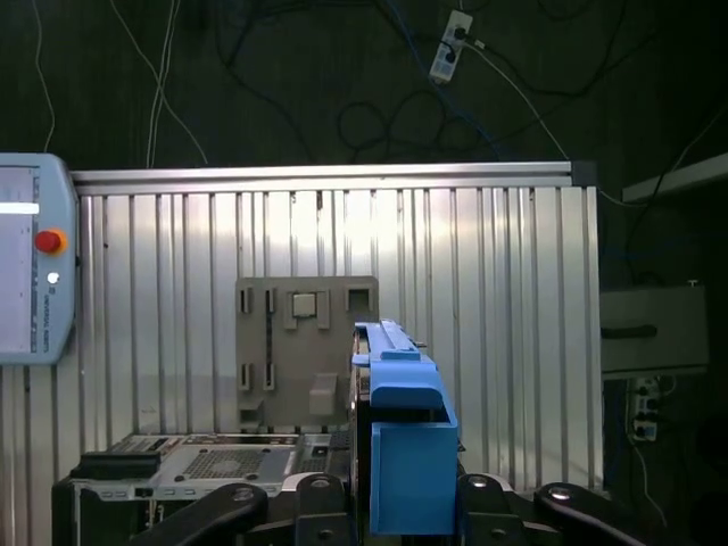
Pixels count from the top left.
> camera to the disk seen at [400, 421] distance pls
0.11 meters
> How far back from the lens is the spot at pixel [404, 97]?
1.50 meters
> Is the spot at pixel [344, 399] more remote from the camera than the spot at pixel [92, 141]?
no
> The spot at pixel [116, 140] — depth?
1.51 meters
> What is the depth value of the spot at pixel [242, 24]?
1.49 meters
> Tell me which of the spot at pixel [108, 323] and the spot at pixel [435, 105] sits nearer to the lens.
the spot at pixel [108, 323]
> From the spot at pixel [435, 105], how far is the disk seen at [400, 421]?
1.54 meters
